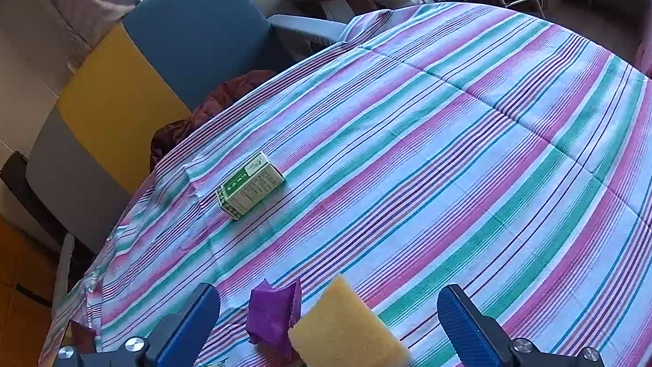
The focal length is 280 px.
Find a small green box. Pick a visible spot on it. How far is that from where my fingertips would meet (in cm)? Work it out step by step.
Where the fingertips would meet: at (330, 282), depth ~ 12.9 cm
Small green box: at (250, 185), depth ~ 27.8 cm
Ahead = object depth - fingertip depth = 27.8 - 12.9 = 14.9 cm
Right of the fingertips ~ -8.1 cm
Down from the fingertips ~ -5.7 cm
Total distance = sqrt(ahead**2 + right**2 + down**2) = sqrt(14.9**2 + (-8.1)**2 + (-5.7)**2) = 17.9 cm
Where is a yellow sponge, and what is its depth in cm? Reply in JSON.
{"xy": [347, 346], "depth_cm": 14.3}
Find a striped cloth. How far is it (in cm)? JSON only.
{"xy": [487, 142], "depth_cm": 21.4}
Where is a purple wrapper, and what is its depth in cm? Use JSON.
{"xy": [273, 316], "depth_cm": 17.8}
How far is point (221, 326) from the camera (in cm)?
23.0
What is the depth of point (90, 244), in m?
0.837
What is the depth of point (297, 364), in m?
0.184
